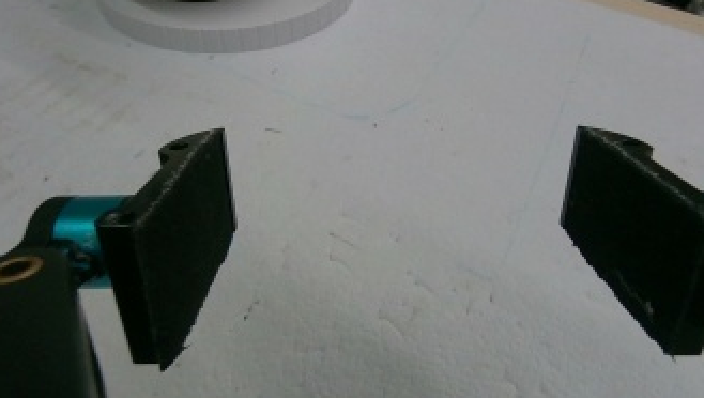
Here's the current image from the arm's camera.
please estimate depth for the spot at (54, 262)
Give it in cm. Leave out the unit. 6.9
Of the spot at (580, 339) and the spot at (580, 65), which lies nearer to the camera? spot at (580, 339)
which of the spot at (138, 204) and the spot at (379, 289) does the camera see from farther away spot at (379, 289)
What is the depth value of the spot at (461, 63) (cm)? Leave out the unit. 26.2
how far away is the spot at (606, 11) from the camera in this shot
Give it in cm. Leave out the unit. 30.6
